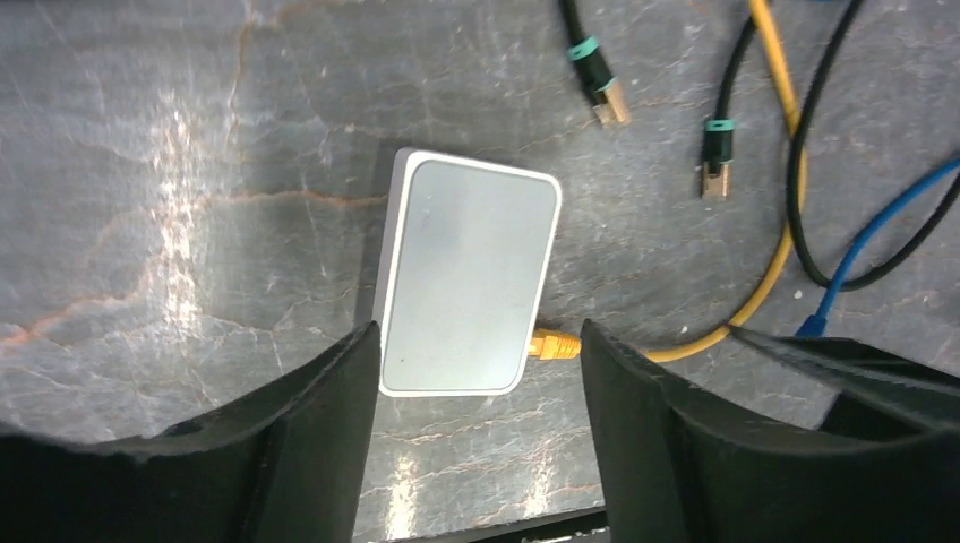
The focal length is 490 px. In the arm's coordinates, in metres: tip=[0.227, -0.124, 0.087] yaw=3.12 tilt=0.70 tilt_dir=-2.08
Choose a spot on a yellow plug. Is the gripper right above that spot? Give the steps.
Yellow plug: at (555, 345)
Spot straight below the gripper: (431, 283)
Gap right in the image ~ 0.064 m
Gap up in the image ~ -0.042 m
Image right, in the arm's axes = (cos(yaw), sin(yaw)) = (cos(3.12), sin(3.12)) = (-1.000, 0.022)
Image up, in the arm's axes = (-sin(yaw), cos(yaw)) = (-0.022, -1.000)
Move = gap right * image right + gap up * image up = 0.064 * (-1.000, 0.022) + (-0.042) * (-0.022, -1.000) = (-0.063, 0.043) m
Goal = tip + move = (0.227, -0.124) + (-0.063, 0.043) = (0.164, -0.081) m
Distance to move = sqrt((-0.063)**2 + 0.043**2) = 0.076 m
Lined up (within 0.02 m)? 0.076 >= 0.02, so no
